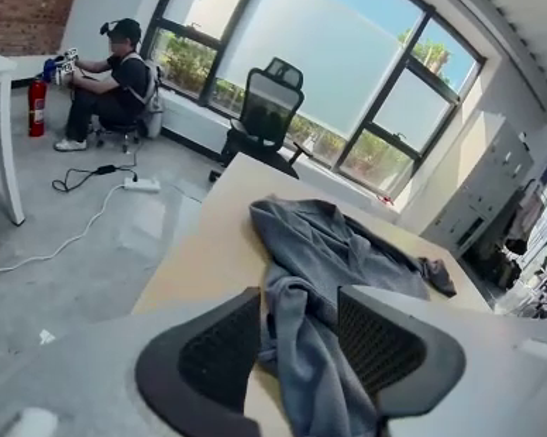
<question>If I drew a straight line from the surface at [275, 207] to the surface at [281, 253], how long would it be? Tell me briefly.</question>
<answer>Measured point to point, the surface at [275, 207] and the surface at [281, 253] are 9.8 centimetres apart.</answer>
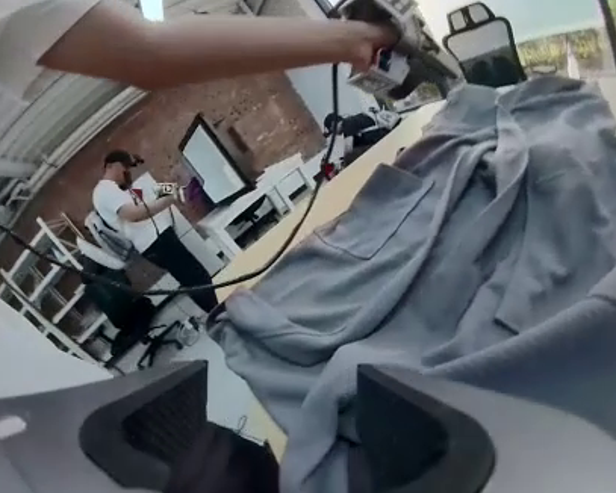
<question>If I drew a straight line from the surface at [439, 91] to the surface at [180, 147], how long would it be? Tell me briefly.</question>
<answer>Measured point to point, the surface at [439, 91] and the surface at [180, 147] are 255.9 centimetres apart.</answer>
